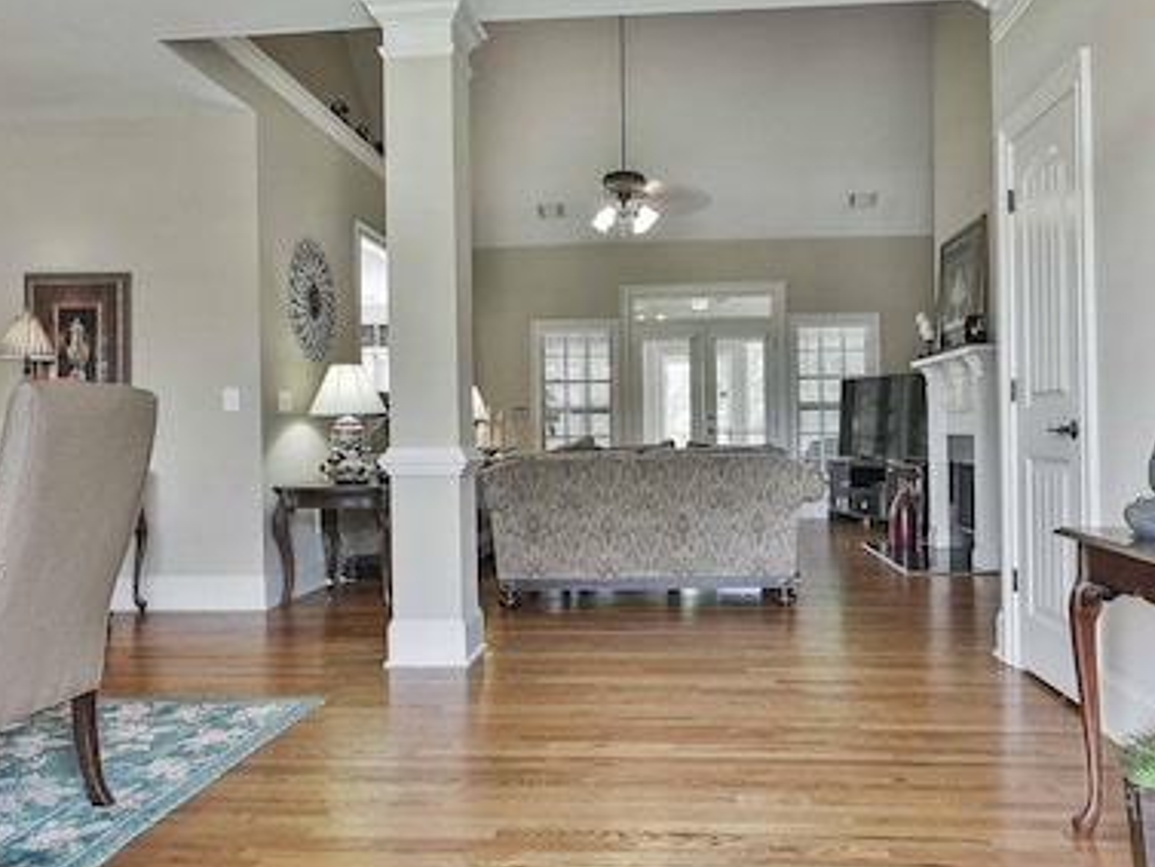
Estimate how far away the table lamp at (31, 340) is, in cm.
440.8
